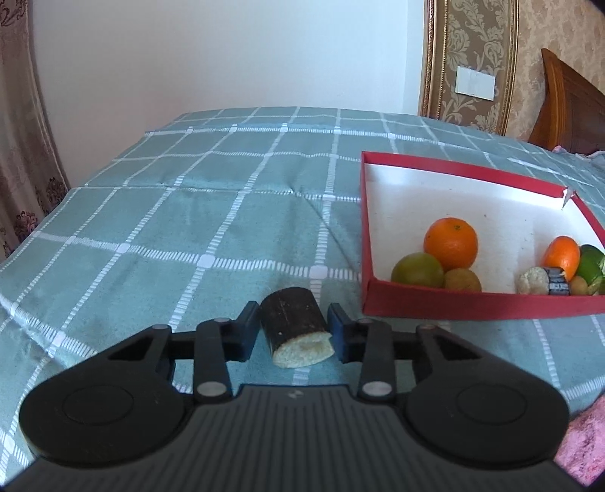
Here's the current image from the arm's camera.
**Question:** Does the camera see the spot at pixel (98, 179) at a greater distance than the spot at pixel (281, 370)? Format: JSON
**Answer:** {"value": true}

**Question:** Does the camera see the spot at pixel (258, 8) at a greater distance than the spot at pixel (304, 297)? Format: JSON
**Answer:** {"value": true}

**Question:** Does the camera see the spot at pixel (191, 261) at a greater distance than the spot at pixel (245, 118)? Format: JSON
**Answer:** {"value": false}

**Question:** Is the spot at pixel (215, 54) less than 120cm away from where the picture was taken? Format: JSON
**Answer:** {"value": true}

